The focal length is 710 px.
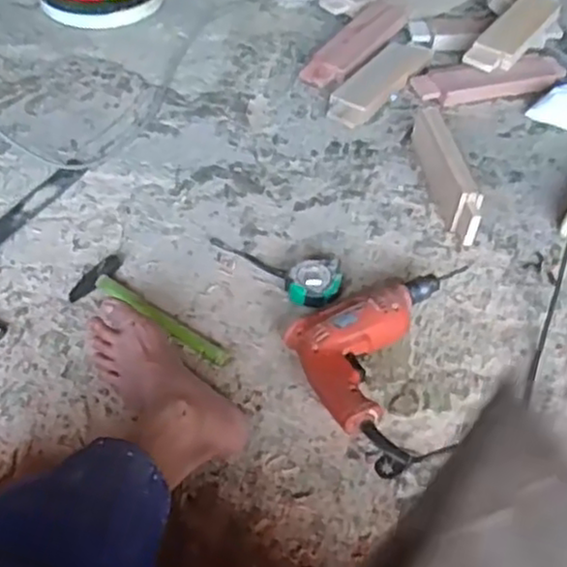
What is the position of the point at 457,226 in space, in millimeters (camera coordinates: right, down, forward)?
(240, -80, 1041)

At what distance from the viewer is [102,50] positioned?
1368mm

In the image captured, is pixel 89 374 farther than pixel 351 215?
No

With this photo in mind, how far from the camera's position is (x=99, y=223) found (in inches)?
40.82

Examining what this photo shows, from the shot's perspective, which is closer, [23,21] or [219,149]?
[219,149]

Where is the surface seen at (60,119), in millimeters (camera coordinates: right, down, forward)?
(-387, -284, 1195)

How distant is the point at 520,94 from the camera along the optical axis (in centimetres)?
129.3

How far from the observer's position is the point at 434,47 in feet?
4.53

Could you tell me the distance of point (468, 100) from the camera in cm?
127.7

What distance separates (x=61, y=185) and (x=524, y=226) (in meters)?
0.70

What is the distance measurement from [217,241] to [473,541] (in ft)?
2.74

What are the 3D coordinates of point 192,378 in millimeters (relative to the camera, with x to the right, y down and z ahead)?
(-105, 108, 799)

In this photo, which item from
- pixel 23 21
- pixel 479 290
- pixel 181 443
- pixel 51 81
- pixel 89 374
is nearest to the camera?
pixel 181 443

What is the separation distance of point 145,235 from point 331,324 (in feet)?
1.07

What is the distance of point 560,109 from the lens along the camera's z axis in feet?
4.12

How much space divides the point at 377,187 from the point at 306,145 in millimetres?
154

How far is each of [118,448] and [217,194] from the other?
52.2 cm

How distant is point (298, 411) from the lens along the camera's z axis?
859mm

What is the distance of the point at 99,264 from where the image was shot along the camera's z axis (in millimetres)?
965

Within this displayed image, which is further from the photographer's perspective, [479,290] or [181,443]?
[479,290]

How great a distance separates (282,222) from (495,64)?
51.9 centimetres

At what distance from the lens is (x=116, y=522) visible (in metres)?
0.59

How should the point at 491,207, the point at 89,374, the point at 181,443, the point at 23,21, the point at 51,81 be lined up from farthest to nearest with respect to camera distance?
the point at 23,21 → the point at 51,81 → the point at 491,207 → the point at 89,374 → the point at 181,443
